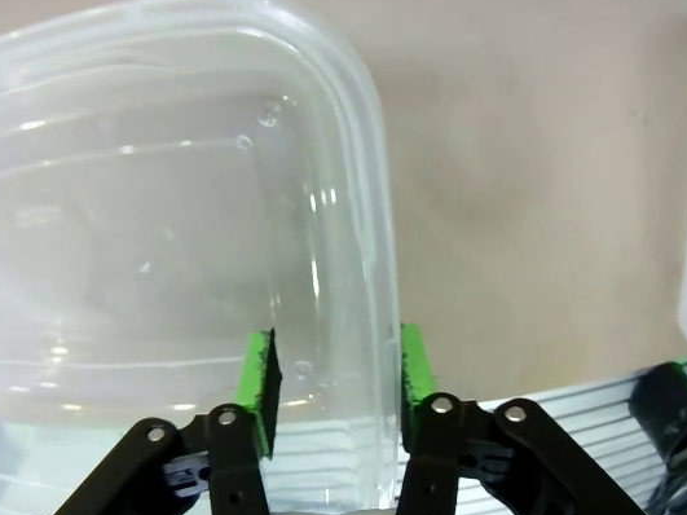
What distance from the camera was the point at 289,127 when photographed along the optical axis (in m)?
0.187

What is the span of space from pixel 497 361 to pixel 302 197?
0.441 ft

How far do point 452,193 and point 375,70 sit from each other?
62 millimetres

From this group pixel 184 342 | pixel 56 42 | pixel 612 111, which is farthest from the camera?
pixel 184 342

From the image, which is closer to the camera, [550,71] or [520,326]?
[550,71]

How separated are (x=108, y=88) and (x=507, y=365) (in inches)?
9.44

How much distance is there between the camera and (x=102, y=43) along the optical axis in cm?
16.8

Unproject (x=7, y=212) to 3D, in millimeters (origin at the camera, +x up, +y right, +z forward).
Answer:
(22, -172, 197)

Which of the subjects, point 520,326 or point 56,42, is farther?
point 520,326

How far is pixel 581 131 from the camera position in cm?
19.0

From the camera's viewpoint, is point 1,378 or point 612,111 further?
point 1,378

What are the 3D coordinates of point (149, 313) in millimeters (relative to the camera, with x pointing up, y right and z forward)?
(-29, -97, 221)

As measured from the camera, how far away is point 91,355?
0.232 meters

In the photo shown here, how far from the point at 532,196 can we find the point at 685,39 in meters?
0.120

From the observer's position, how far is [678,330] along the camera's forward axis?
0.236 meters

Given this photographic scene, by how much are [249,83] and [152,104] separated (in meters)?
0.044

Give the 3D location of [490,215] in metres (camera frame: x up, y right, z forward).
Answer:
(0.019, 0.067, 0.205)

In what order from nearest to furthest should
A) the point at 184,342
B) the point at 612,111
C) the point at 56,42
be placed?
the point at 56,42 < the point at 612,111 < the point at 184,342

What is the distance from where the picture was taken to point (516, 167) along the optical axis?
0.197 meters

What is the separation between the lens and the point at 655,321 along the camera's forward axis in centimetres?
23.3

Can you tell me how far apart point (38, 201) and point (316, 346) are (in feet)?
0.515

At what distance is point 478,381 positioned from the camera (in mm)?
243

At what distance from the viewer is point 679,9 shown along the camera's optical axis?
0.164m
